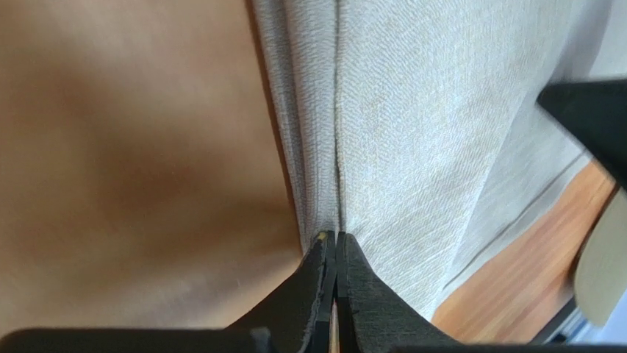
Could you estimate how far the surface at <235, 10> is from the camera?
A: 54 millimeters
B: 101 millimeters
B
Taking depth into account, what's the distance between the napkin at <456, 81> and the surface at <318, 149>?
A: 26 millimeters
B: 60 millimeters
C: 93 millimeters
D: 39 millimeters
B
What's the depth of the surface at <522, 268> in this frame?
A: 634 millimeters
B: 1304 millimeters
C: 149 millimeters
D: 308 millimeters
D
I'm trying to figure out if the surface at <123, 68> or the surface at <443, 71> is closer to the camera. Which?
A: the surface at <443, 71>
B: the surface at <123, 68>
B
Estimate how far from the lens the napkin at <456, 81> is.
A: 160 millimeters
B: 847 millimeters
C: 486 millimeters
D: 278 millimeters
A
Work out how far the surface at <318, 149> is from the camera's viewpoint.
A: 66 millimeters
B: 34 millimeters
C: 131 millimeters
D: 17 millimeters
C
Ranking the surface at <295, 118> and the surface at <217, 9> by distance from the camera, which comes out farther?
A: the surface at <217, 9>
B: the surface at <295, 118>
B
